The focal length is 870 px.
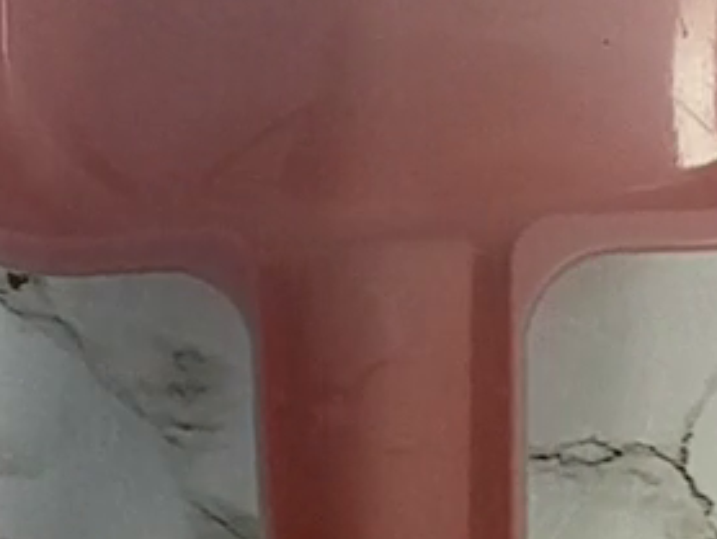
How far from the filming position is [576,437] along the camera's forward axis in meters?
0.143

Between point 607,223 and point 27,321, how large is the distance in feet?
0.344

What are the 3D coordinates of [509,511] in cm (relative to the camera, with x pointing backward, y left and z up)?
(-7.9, -1.4, -2.3)

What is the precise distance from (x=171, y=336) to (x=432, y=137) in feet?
0.189

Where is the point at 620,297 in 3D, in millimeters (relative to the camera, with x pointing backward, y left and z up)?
(-137, -42, -5)

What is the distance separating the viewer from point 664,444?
0.468 ft

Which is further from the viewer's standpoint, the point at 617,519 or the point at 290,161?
the point at 617,519

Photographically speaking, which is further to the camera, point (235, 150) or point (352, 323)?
point (235, 150)

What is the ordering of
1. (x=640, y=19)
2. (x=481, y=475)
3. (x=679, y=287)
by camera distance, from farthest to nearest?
(x=679, y=287) > (x=640, y=19) > (x=481, y=475)

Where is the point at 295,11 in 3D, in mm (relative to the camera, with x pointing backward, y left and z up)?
(-116, 9, 35)

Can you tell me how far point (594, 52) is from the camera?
0.111 meters

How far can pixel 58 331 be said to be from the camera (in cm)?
14.4

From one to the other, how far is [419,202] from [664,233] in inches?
1.64

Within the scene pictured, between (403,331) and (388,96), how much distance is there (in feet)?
0.148

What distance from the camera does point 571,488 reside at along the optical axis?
14.5 centimetres

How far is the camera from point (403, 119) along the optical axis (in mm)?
115

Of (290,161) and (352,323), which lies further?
(290,161)

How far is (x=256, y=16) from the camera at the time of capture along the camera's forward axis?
11.6cm

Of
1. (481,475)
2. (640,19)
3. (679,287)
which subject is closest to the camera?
(481,475)

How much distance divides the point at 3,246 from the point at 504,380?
0.053 m

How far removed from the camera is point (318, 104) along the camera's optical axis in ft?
0.380

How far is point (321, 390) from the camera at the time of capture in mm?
81

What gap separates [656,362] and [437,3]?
70mm
